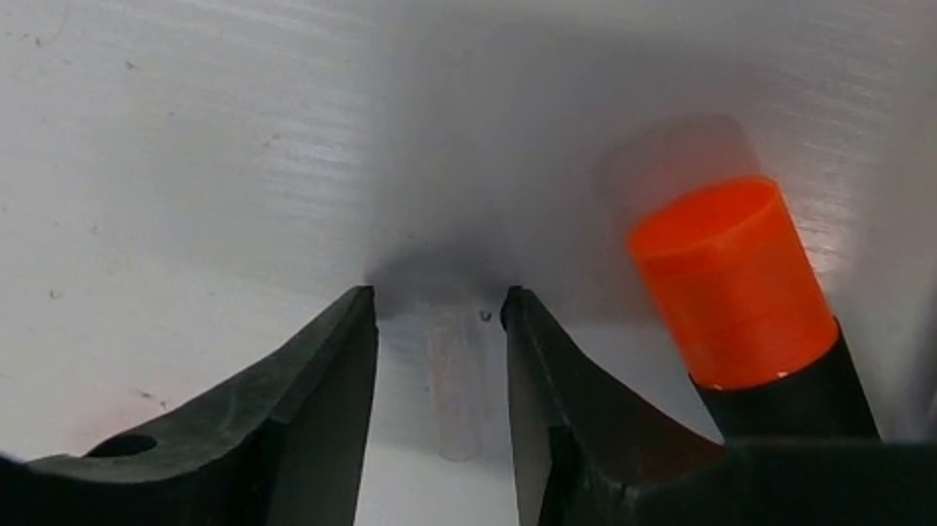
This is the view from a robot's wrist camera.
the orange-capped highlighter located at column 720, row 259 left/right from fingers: Right 4.6cm
